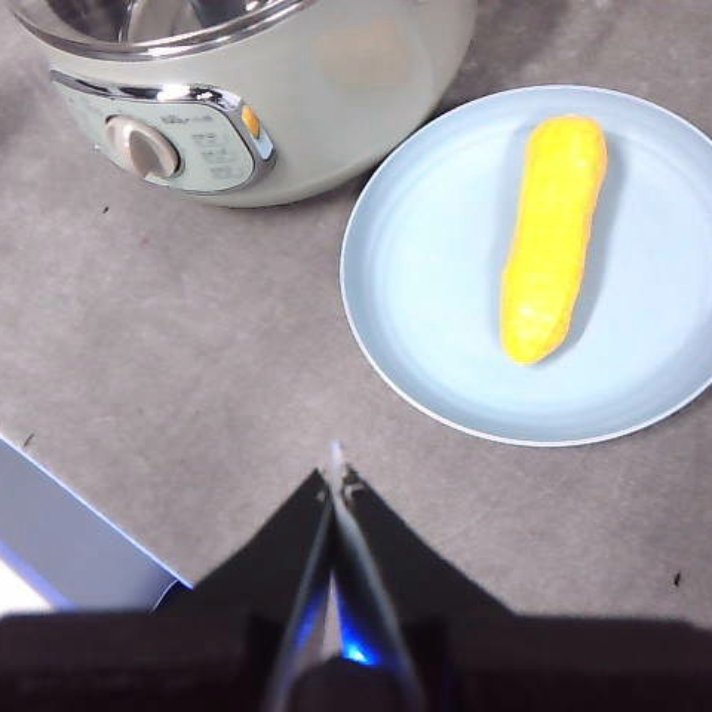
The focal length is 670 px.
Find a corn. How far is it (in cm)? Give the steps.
Position in the image: (552, 238)
Endpoints: (527, 363), (574, 115)
Apparent size = √((574 - 527)² + (363 - 115)²) = 252 px
True size ≈ 12.8 cm
Distance = focal length × true size / apparent size = 670 × 12.8 / 252 = 34.0 cm
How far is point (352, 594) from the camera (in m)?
0.103
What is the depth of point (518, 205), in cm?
36.6
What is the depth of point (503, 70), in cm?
40.8
